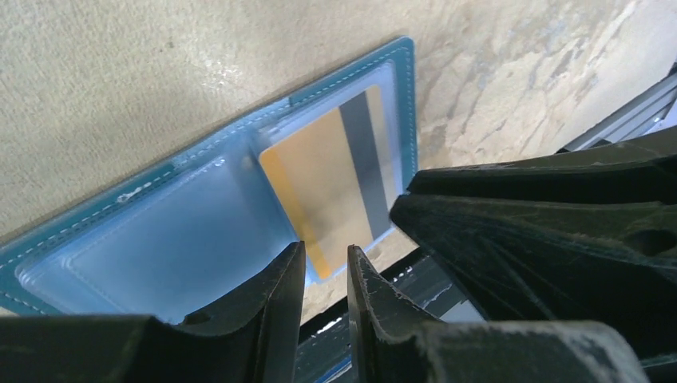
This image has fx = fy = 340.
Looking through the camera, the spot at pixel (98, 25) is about 3.2 inches away.
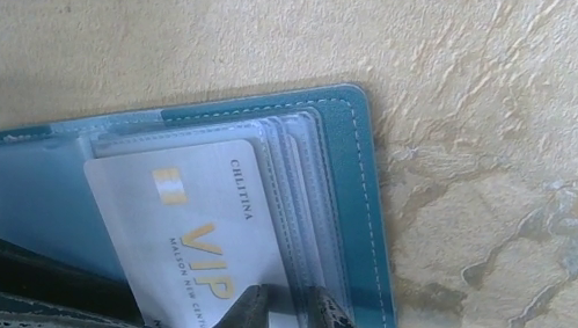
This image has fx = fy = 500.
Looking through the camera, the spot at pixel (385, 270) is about 5.7 inches away.
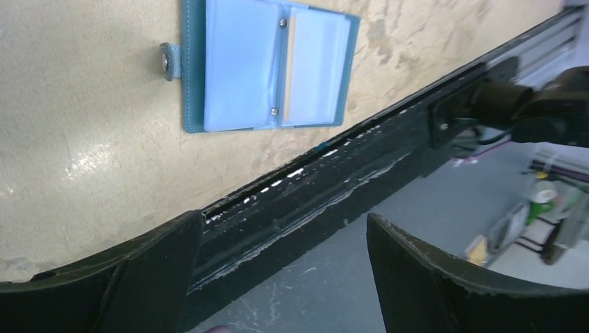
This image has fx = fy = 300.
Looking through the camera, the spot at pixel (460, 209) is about 21.6 inches away.
